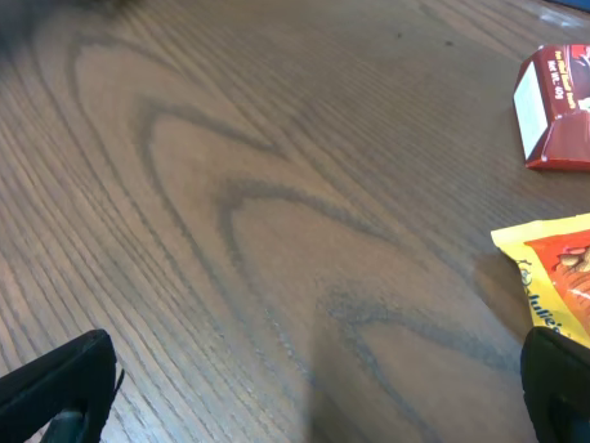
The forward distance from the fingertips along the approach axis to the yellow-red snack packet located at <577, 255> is 9 centimeters.
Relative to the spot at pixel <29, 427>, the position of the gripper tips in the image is higher.
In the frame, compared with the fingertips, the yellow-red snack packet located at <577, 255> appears higher.
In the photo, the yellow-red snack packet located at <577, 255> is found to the right of the gripper.
